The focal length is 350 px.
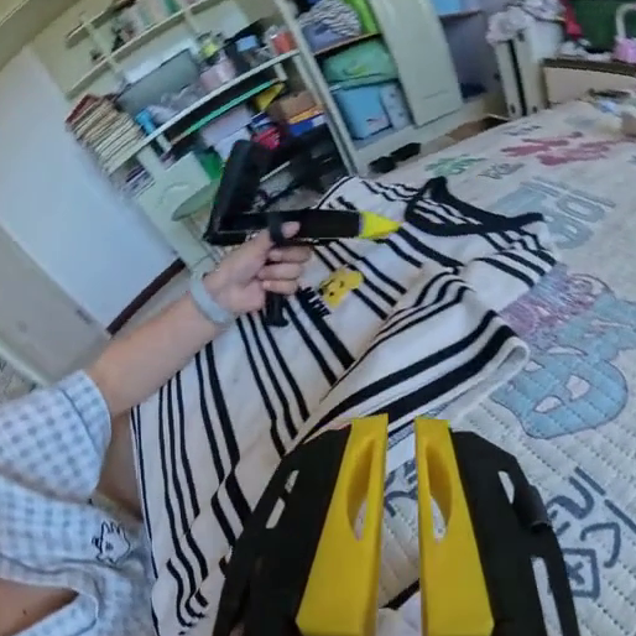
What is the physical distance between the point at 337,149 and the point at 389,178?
4.879 ft

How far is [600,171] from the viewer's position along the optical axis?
14.61 inches

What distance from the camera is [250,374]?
38.4 centimetres

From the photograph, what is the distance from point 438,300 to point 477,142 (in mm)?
542

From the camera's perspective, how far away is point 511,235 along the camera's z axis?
32.2 cm

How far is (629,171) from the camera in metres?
0.348

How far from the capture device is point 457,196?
17.61 inches

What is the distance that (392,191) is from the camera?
531 mm

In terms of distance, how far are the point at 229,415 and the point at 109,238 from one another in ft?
8.114

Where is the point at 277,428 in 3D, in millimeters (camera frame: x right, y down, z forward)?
(-37, 94, 296)

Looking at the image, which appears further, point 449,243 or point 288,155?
point 288,155

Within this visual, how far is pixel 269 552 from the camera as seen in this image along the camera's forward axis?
0.212 ft

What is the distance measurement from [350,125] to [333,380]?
211.0 centimetres

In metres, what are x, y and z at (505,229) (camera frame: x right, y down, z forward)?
(0.187, -0.103, 0.333)

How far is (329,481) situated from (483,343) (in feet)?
0.618

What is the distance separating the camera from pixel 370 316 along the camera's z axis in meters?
0.343

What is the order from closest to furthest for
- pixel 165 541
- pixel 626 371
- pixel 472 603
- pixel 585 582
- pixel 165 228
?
pixel 472 603
pixel 585 582
pixel 626 371
pixel 165 541
pixel 165 228

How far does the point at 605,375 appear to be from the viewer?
18.0 centimetres

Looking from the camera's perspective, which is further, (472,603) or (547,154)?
(547,154)

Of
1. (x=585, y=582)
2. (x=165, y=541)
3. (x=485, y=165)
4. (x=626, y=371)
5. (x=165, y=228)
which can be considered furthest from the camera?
(x=165, y=228)

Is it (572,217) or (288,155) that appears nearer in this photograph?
(572,217)

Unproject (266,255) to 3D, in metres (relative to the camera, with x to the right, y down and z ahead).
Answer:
(-0.055, -0.067, 0.382)

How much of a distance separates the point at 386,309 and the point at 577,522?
246 mm
